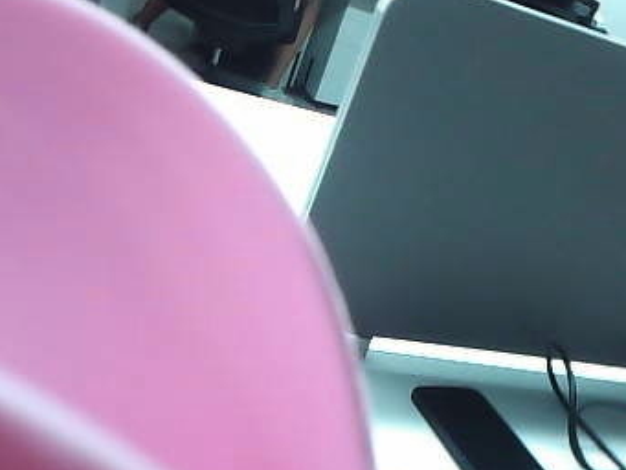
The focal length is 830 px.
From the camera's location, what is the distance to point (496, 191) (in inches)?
28.94

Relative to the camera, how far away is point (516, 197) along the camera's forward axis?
0.744m

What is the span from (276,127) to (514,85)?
0.640 m

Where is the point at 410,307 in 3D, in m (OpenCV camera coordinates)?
(0.091, 0.068, 0.773)

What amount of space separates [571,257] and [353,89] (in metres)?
0.291

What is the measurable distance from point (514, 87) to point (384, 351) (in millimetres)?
283

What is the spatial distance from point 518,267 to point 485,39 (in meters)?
0.227

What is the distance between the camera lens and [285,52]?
360.5 cm

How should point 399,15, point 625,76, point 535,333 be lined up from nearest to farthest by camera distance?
point 399,15, point 625,76, point 535,333

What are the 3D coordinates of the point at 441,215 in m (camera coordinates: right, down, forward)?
(0.113, -0.017, 0.731)

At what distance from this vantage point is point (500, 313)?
0.806 metres

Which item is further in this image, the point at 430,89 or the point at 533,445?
the point at 533,445

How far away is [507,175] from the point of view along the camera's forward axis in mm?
730

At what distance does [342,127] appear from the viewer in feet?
2.189

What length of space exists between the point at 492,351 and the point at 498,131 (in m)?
0.240

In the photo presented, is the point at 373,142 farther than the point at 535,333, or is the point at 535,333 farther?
the point at 535,333

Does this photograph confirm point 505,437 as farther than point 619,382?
No

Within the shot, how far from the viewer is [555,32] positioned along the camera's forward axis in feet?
2.218

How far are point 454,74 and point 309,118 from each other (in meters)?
0.721

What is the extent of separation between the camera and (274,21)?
10.125ft

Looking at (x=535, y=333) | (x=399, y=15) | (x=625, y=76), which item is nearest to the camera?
(x=399, y=15)

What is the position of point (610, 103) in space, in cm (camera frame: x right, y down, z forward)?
(25.6, -11.3, 72.3)

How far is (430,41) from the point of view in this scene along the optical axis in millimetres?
652
